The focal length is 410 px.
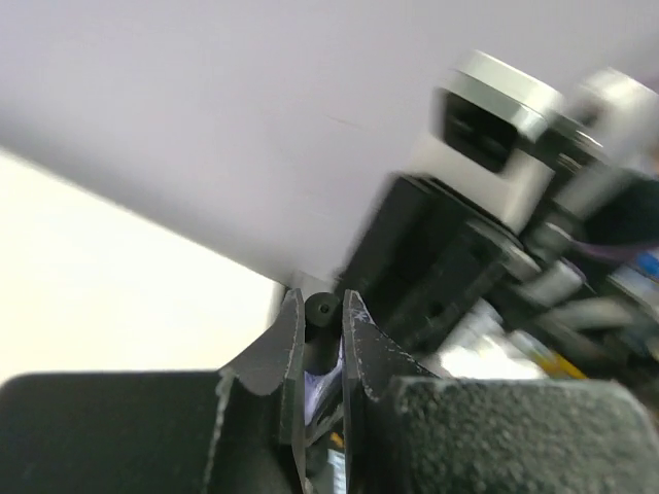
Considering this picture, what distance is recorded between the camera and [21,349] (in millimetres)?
445

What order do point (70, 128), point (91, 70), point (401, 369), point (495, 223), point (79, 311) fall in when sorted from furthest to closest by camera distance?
point (70, 128), point (91, 70), point (79, 311), point (495, 223), point (401, 369)

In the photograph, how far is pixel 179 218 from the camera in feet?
2.49

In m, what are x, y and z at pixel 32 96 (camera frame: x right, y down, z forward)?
(-0.505, -0.265, 0.674)

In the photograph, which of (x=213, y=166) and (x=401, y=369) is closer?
(x=401, y=369)

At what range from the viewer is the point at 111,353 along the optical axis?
0.50m

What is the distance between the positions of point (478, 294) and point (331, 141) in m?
0.49

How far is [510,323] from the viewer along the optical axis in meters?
0.18

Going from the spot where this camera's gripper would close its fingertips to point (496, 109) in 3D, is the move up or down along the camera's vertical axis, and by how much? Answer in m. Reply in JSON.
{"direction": "up", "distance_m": 0.073}

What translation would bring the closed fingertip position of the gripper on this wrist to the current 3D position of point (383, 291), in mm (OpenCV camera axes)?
(28, 2, 56)

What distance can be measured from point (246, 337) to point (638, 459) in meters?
0.63

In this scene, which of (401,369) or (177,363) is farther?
(177,363)

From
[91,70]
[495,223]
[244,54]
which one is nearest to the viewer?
[495,223]

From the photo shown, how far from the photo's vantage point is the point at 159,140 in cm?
67.9

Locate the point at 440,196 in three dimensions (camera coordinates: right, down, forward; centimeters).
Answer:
(5.2, -2.7, 19.3)

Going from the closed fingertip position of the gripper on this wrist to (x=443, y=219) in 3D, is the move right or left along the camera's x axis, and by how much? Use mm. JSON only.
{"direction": "right", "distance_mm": 56}

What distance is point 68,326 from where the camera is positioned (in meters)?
0.49

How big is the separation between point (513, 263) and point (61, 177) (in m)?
0.70

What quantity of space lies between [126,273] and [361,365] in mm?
588

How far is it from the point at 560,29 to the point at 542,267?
1.569 feet

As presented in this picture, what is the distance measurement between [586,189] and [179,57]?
0.62 metres

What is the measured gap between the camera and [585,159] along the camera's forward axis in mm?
160

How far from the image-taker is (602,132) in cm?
16.0

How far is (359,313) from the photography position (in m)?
0.12

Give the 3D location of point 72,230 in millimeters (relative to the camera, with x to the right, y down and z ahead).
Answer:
(-376, -34, 581)

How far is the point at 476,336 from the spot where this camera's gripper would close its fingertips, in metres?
0.08
